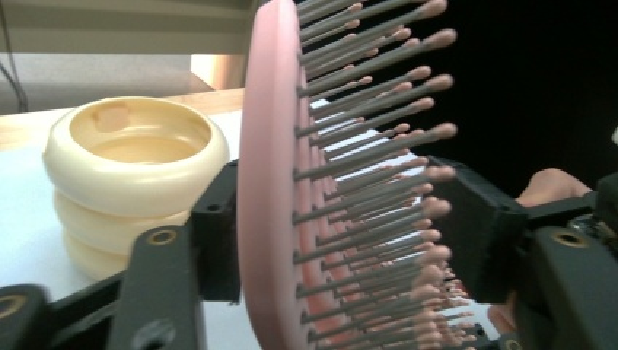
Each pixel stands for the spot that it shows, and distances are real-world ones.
The point at column 108, row 274 and the point at column 121, row 235 sit about four centimetres from each other.
The point at column 64, row 127 and the point at column 159, row 207 sit about seven centimetres from each other.
The point at column 229, row 312 and the point at column 51, row 286 sit about eleven centimetres from each other.
The distance from the camera to the point at column 159, row 207 is seventeen centimetres.
The camera depth at the point at column 85, row 169 is sixteen centimetres.
From the lens, the point at column 229, row 312 is about twenty-two centimetres away.
The distance from the camera to the point at column 64, row 127 is seventeen centimetres.
The point at column 51, row 286 lies at roughly twenty centimetres from the camera.
